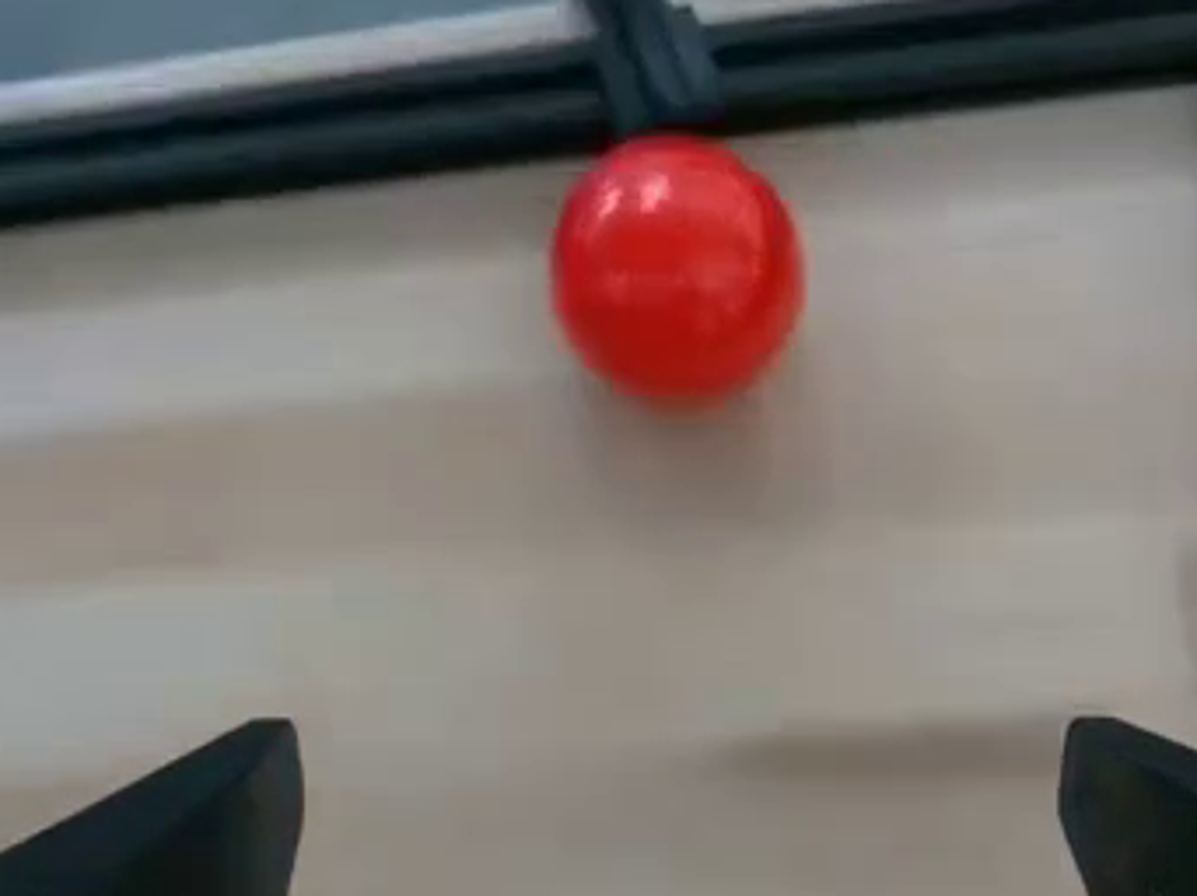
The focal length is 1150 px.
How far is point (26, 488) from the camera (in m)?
0.28
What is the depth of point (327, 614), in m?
0.27
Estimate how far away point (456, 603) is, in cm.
26.4
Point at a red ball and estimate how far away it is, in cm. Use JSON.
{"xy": [677, 285], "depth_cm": 22.8}
